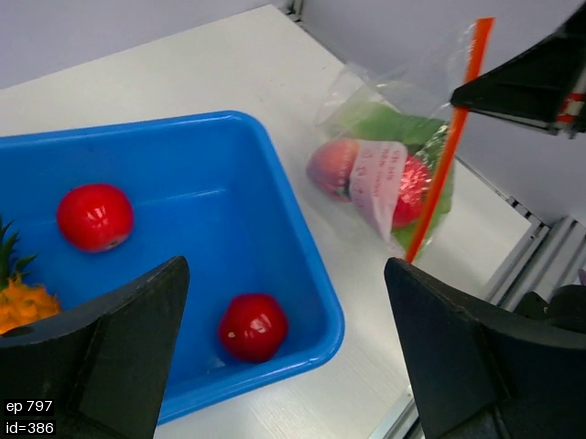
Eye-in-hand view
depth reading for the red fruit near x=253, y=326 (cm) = 36.8
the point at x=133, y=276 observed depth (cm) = 43.8
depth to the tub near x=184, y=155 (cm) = 45.0
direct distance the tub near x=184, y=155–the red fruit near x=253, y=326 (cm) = 23.0
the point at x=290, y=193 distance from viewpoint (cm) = 39.5
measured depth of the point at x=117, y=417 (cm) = 8.8
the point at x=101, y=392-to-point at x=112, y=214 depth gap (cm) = 32.3
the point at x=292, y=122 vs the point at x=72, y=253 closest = point at x=72, y=253
